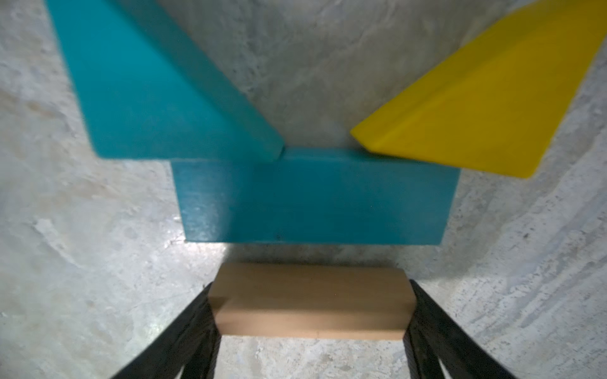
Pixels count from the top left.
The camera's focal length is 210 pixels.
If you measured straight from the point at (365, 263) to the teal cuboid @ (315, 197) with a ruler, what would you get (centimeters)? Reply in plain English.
Going straight from the point at (365, 263) to the teal cuboid @ (315, 197) covers 4.6 cm.
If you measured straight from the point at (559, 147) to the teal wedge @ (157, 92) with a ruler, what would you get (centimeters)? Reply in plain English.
Going straight from the point at (559, 147) to the teal wedge @ (157, 92) covers 13.4 cm.
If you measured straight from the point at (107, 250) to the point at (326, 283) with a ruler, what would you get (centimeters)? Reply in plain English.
Going straight from the point at (107, 250) to the point at (326, 283) covers 8.9 cm.
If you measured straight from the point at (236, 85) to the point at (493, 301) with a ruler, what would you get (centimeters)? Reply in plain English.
Going straight from the point at (236, 85) to the point at (493, 301) covers 14.6 cm.
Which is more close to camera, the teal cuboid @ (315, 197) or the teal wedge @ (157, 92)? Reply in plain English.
Between the teal wedge @ (157, 92) and the teal cuboid @ (315, 197), the nearer to the camera turns out to be the teal wedge.
